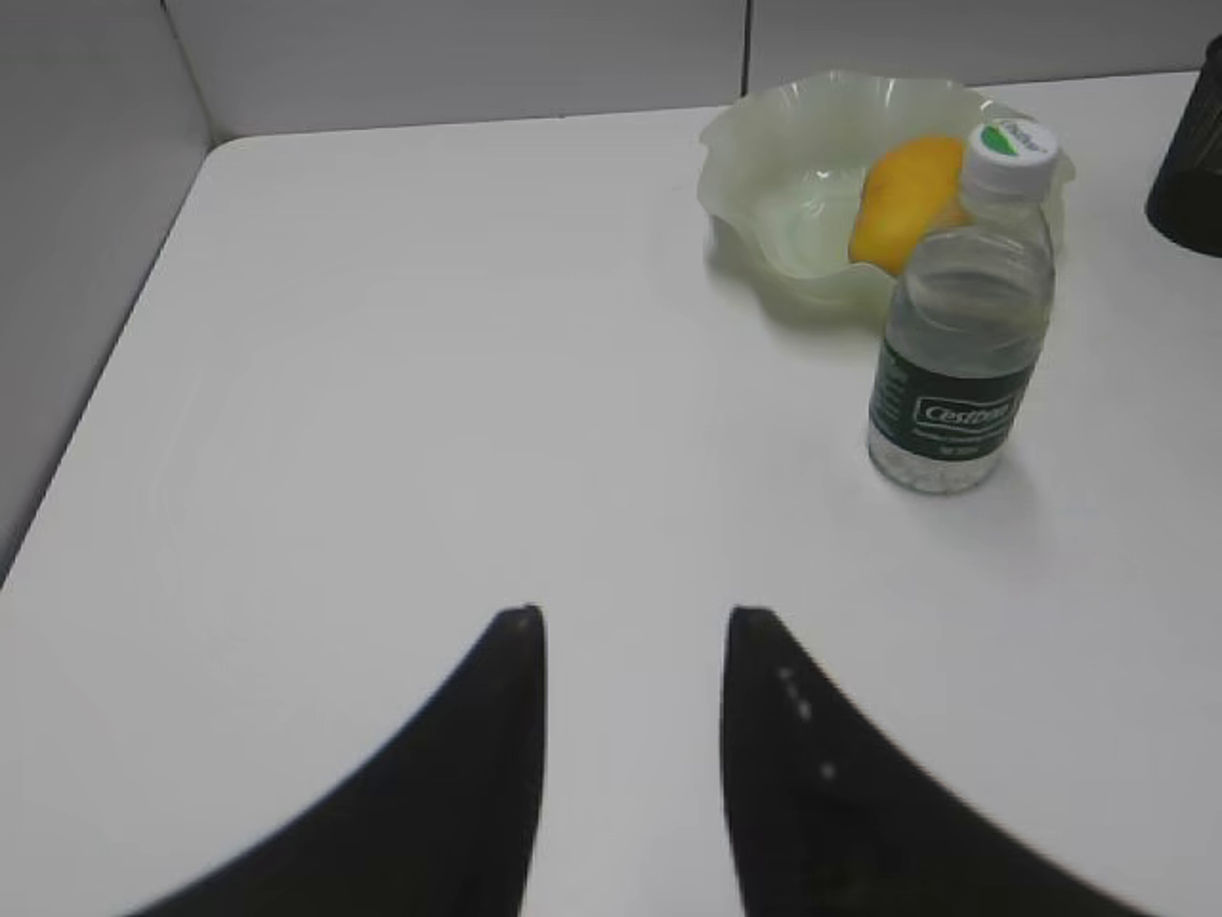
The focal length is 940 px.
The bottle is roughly 5.8 centimeters across.
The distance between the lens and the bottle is 36.0 centimeters.
